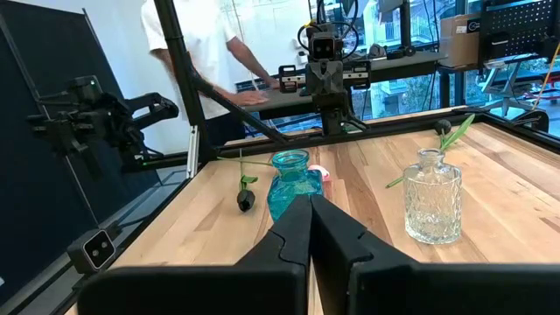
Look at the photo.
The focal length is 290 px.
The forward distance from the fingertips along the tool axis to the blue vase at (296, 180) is 8.3 inches.
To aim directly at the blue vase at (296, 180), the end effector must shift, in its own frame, down.
